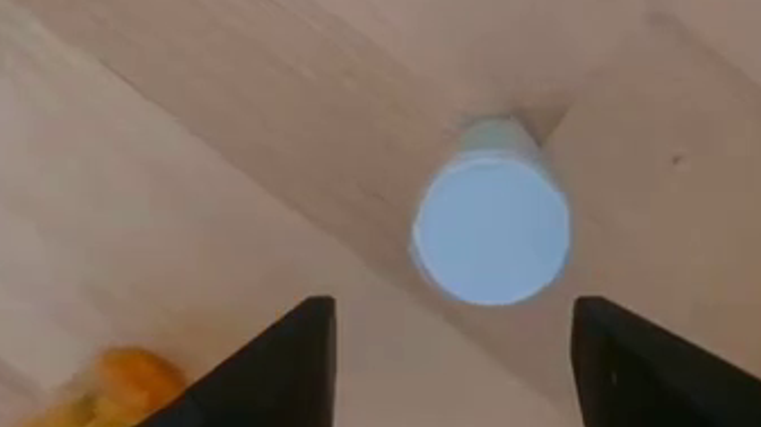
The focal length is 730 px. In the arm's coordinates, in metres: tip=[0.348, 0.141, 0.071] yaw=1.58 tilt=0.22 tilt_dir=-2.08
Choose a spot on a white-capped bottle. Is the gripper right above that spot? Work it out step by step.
White-capped bottle: at (491, 224)
Going straight down, the gripper lands at: (485, 299)
Offset right in the picture ≈ 0.000 m
Offset up in the picture ≈ 0.013 m
Picture right, in the arm's axes = (cos(yaw), sin(yaw)) = (cos(1.58), sin(1.58)) = (-0.009, 1.000)
Picture up, in the arm's axes = (-sin(yaw), cos(yaw)) = (-1.000, -0.009)
Move = offset right · picture right + offset up · picture up = 0.000 · (-0.009, 1.000) + 0.013 · (-1.000, -0.009) = (-0.013, 0.000) m
Target = tip + move = (0.348, 0.141) + (-0.013, 0.000) = (0.335, 0.141) m
Distance to move = √((-0.013)² + 0.000²) = 0.013 m
Lined up (within 0.02 m)? 0.013 < 0.02, so yes
